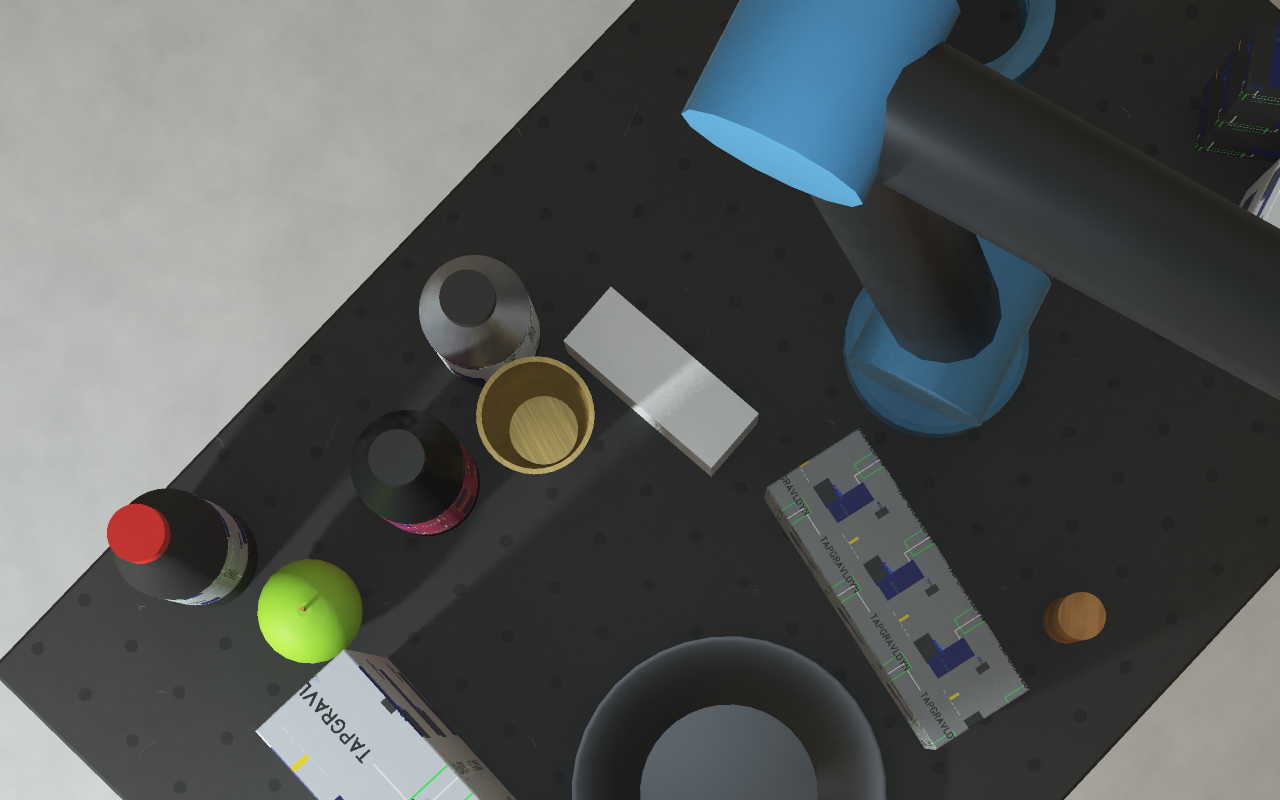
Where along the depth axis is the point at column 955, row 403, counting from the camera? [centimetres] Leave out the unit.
168

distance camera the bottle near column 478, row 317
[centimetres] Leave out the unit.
168

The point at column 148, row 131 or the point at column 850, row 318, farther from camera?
point at column 148, row 131

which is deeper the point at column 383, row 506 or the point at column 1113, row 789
point at column 1113, row 789

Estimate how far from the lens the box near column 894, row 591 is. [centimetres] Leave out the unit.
174

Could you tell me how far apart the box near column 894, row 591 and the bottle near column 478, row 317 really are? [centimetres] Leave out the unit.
28

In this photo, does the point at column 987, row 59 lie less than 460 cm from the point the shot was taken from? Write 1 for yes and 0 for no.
1

